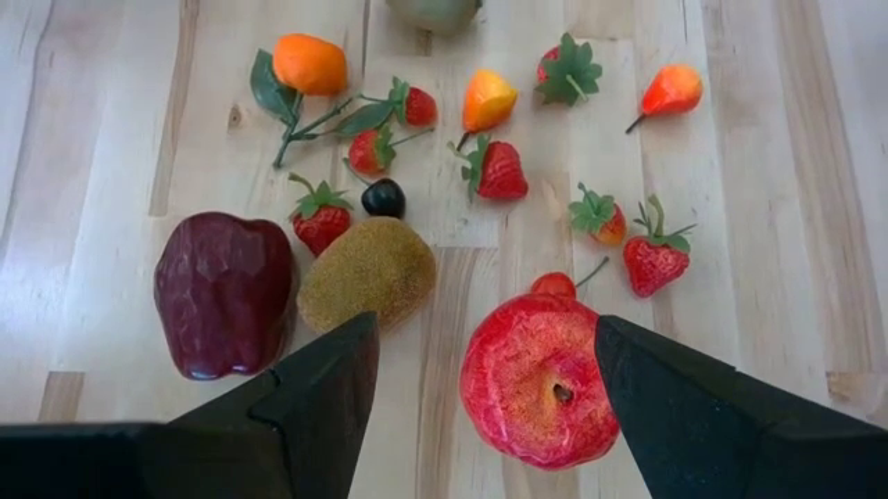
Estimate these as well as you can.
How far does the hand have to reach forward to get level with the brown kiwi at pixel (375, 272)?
100 mm
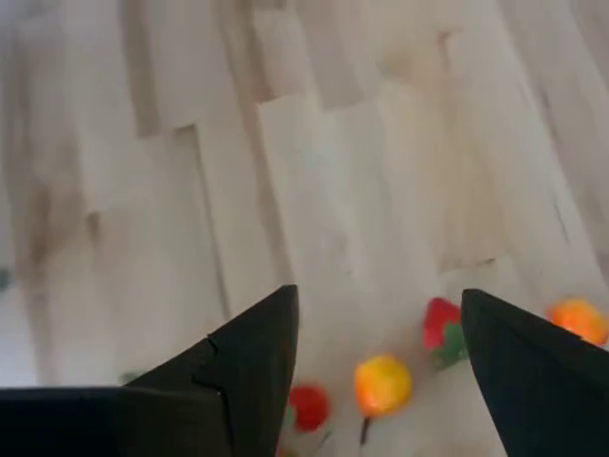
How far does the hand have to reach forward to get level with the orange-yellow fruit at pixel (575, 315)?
89 mm
